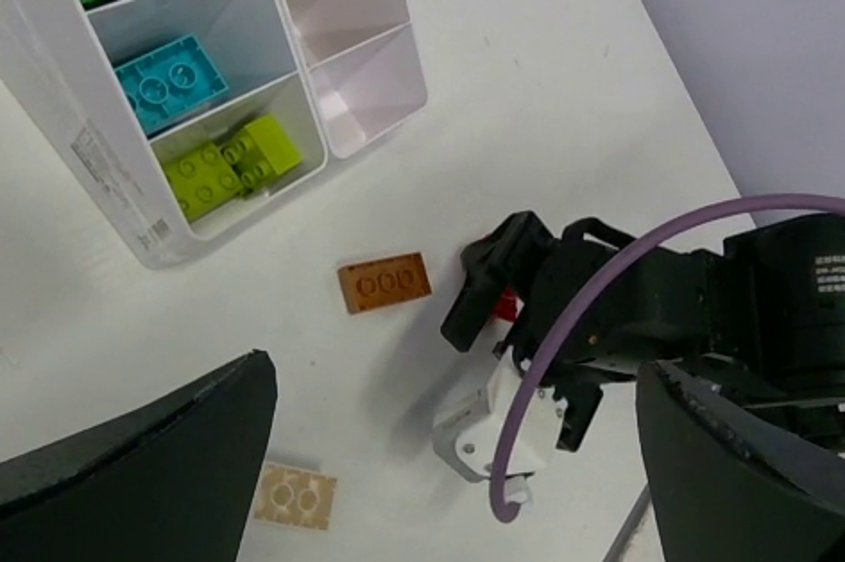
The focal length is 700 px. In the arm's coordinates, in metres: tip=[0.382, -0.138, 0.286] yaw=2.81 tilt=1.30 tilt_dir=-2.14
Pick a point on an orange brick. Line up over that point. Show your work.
Orange brick: pixel (378, 283)
Where the gripper would land: (117, 457)
Gap right in the image ≈ 0.140 m
Gap up in the image ≈ 0.122 m
Image right, in the arm's axes = (cos(yaw), sin(yaw)) = (cos(2.81), sin(2.81)) = (-0.946, 0.326)
Image up, in the arm's axes = (-sin(yaw), cos(yaw)) = (-0.326, -0.946)
Move = gap right · image right + gap up · image up = 0.140 · (-0.946, 0.326) + 0.122 · (-0.326, -0.946) = (-0.172, -0.070) m
New position = tip + move = (0.382, -0.138) + (-0.172, -0.070) = (0.210, -0.208) m
Distance to move = √((-0.172)² + (-0.070)²) = 0.186 m
Lined up to begin with (within 0.02 m)? 0.186 ≥ 0.02, so no
